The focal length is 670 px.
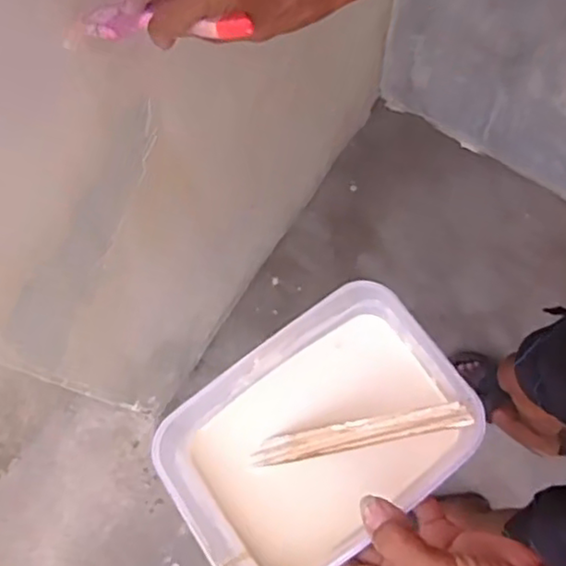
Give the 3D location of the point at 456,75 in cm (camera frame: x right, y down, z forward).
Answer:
(33.9, -40.6, 124.7)

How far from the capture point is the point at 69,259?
2.335 feet

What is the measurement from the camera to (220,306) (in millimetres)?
1327

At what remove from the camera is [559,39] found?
101.1 centimetres

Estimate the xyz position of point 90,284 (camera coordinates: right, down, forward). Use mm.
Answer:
(-220, -2, 803)

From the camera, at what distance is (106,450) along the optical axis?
4.826 ft

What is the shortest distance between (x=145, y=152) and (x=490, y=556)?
1.689ft

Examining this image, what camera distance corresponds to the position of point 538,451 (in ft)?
4.218

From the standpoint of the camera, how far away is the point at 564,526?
657mm

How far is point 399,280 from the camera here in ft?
4.927

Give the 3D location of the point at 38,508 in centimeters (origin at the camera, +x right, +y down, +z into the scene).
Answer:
(-49.3, 45.2, 145.8)

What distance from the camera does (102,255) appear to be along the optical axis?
0.768 metres

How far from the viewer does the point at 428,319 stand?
1.402 m
